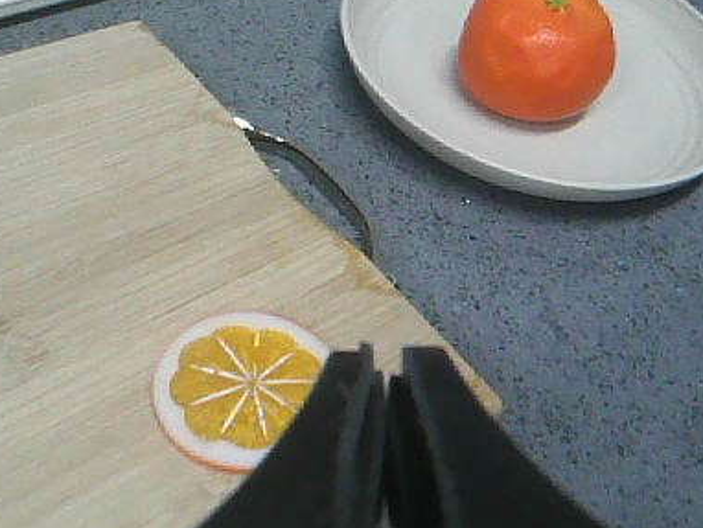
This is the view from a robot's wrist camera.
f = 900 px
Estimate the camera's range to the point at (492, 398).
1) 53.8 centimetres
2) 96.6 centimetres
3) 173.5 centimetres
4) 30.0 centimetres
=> 4
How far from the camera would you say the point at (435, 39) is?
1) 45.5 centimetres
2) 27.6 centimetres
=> 1
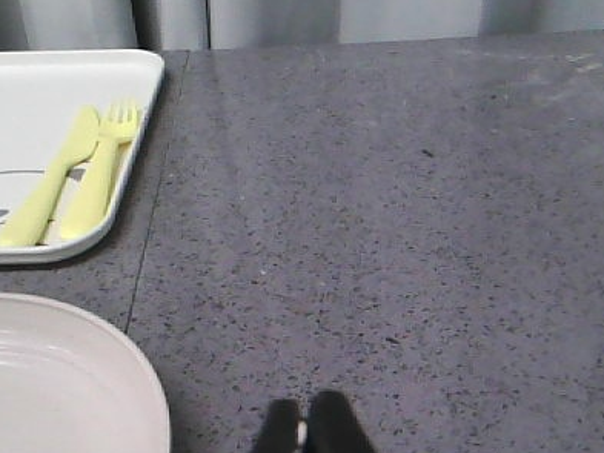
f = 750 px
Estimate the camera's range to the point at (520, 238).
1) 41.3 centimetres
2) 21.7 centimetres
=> 1
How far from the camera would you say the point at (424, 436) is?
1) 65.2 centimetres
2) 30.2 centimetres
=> 2
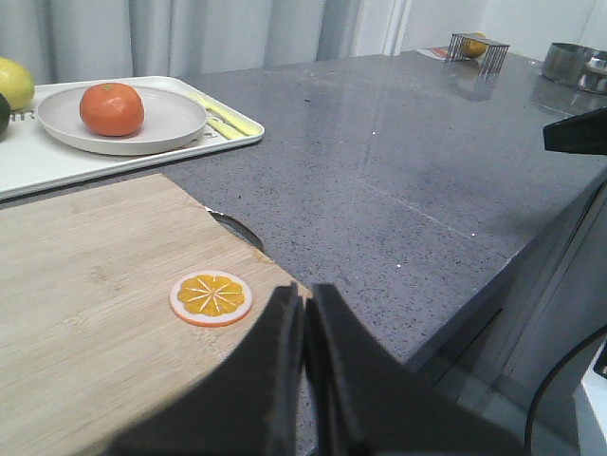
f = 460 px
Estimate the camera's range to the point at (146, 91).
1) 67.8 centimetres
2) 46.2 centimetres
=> 1
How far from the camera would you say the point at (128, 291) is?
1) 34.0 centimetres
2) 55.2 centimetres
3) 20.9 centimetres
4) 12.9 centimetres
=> 1
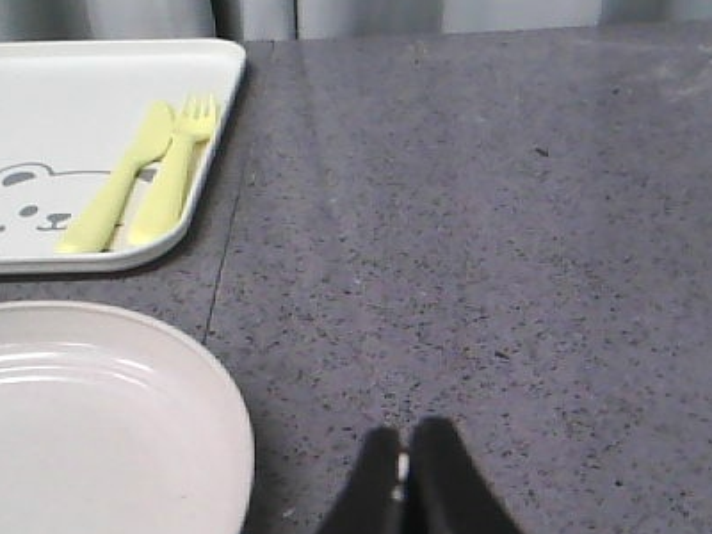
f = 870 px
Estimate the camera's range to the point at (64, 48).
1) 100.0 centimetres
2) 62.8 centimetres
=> 2
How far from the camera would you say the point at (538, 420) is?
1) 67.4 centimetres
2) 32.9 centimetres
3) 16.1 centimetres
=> 2
